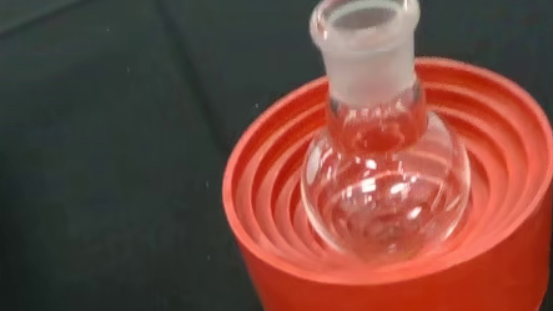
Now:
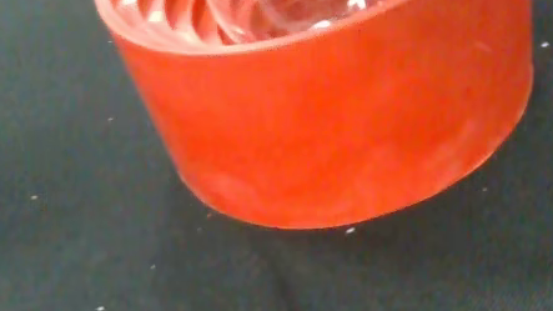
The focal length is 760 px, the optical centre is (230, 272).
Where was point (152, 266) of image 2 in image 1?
out of view
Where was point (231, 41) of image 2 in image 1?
[322, 236]
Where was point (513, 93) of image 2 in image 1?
[533, 299]
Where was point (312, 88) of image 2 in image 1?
[390, 308]
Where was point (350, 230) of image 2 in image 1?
out of view
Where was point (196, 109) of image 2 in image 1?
[299, 302]
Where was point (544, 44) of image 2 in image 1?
out of view
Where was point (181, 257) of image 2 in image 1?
out of view
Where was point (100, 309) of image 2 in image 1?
out of view
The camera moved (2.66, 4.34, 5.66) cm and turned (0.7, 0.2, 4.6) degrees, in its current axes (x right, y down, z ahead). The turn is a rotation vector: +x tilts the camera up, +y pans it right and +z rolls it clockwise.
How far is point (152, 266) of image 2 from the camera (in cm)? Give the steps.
Match in image 1: out of view, so can't triangulate
Estimated depth: about 18.2 cm
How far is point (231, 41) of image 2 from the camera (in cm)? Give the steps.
Match in image 1: (322, 236)
Lens distortion: small
Without the rotation = (322, 236) rotated by (-0.7, -0.2, -4.6) degrees = (316, 238)
Parallax in y = 238 - 41 = 197 px
Pixels from centre = 238 - 272 = -34 px
Depth = (focal length * move down - pixels from centre * move ahead) / parallax = (760 * 4.34 - (-34) * 5.66) / 197 = (3298.4 - (-192.44)) / 197 = 3490.84 / 197 = 17.7 cm
